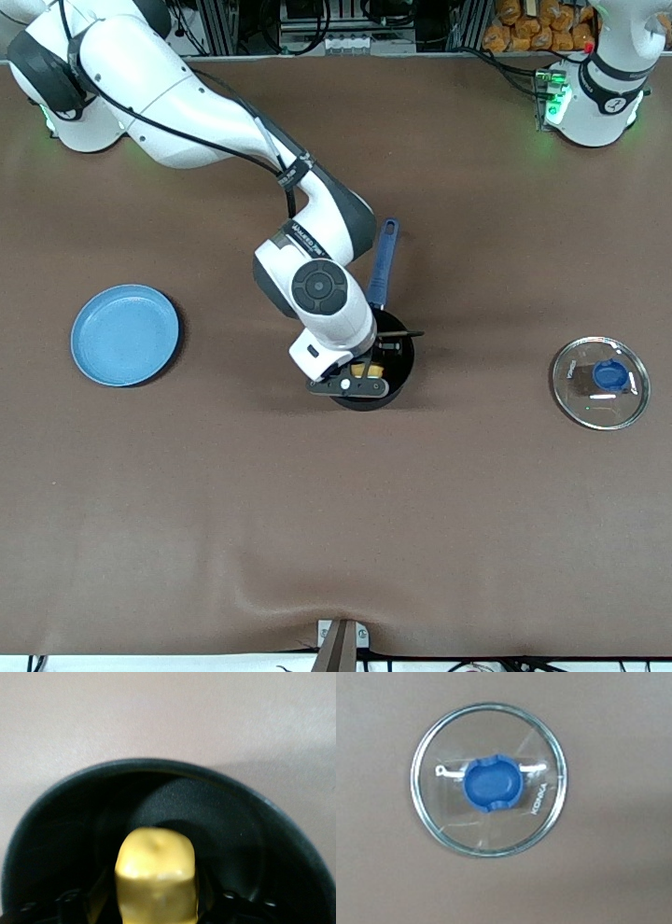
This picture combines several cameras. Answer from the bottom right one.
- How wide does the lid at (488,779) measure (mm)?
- about 173 mm
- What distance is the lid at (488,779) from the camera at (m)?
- about 0.545 m
